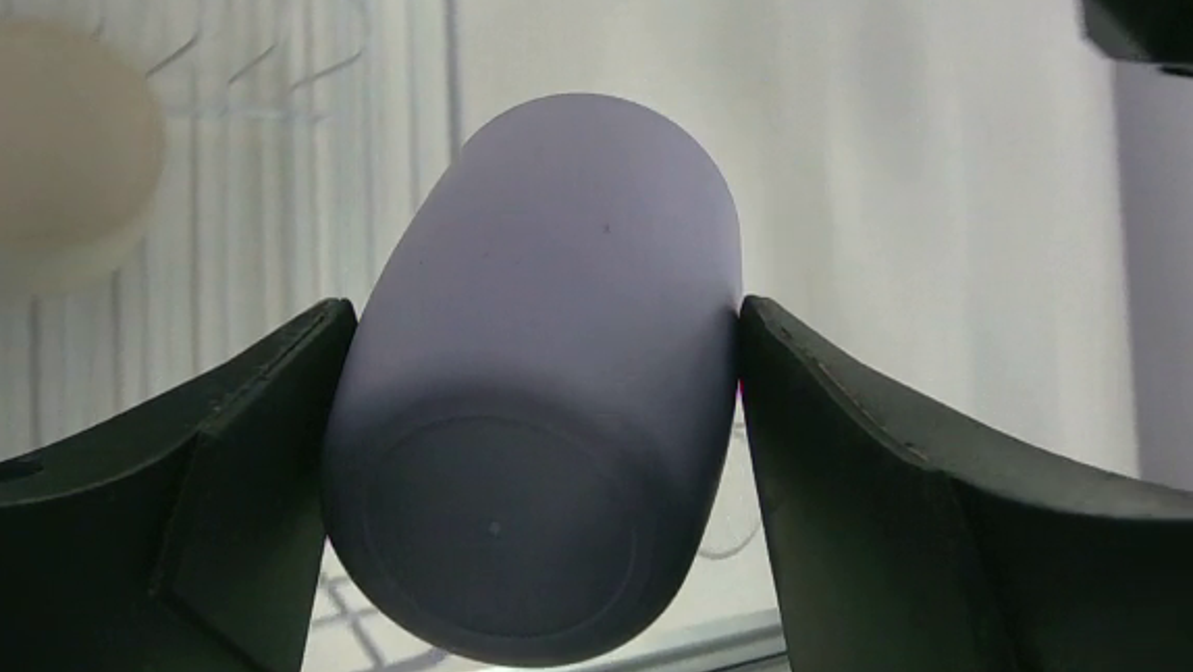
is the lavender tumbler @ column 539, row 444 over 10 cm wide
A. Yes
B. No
B.
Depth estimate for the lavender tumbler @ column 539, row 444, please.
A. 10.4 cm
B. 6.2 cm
A.
